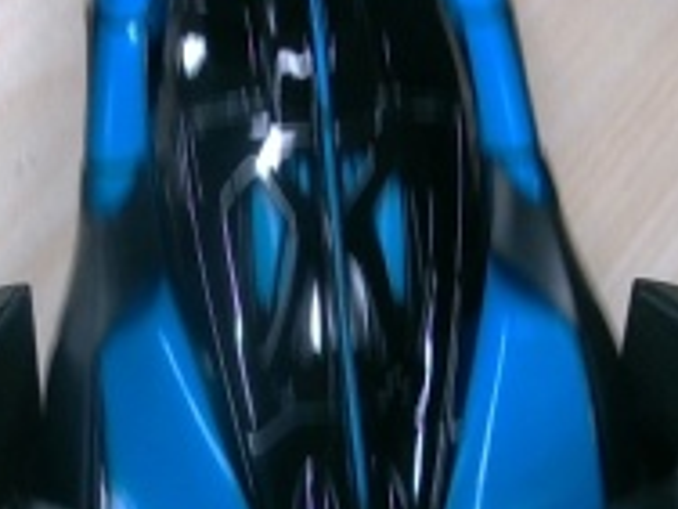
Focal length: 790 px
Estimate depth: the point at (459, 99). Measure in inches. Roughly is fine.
4 in.
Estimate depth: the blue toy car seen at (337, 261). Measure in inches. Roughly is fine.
3 in.
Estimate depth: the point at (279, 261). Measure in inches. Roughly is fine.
3 in.
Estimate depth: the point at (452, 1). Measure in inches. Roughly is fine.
4 in.
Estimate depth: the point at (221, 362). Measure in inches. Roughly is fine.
3 in.
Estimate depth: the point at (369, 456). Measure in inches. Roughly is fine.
3 in.
